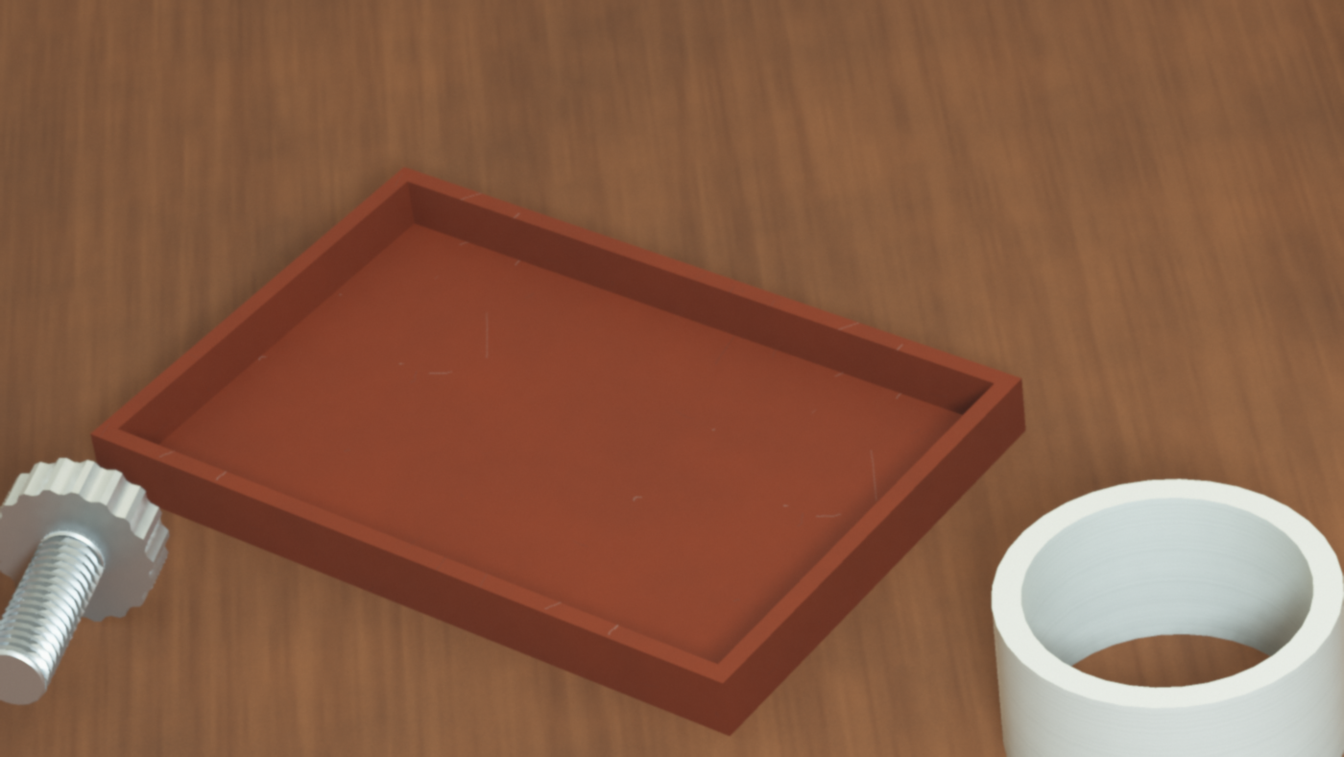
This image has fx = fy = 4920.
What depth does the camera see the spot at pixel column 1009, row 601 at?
4.2 ft.
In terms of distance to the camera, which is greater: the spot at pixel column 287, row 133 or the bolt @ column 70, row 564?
The spot at pixel column 287, row 133.
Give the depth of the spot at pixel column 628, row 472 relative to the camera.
4.6 ft.
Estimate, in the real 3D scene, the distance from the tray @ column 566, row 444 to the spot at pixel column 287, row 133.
0.7 ft.
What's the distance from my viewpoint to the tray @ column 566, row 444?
4.7 ft.
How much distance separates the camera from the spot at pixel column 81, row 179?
5.1 ft.
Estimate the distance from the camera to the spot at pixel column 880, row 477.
4.6 ft.
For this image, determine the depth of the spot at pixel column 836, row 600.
4.4 ft.
